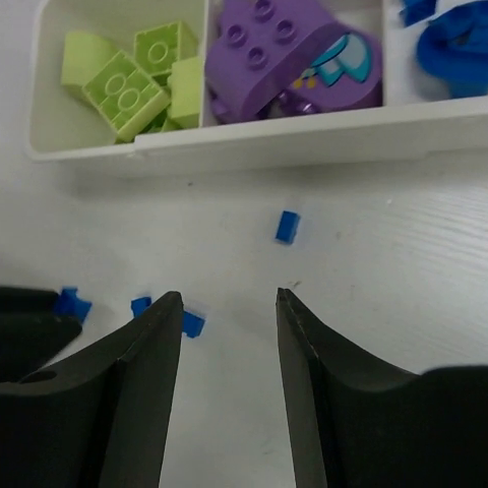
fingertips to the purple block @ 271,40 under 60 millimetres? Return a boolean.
false

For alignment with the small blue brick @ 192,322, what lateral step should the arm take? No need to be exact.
23 millimetres to the left

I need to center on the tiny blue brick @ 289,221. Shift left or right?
right

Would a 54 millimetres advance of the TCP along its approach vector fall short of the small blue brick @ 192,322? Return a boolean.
false

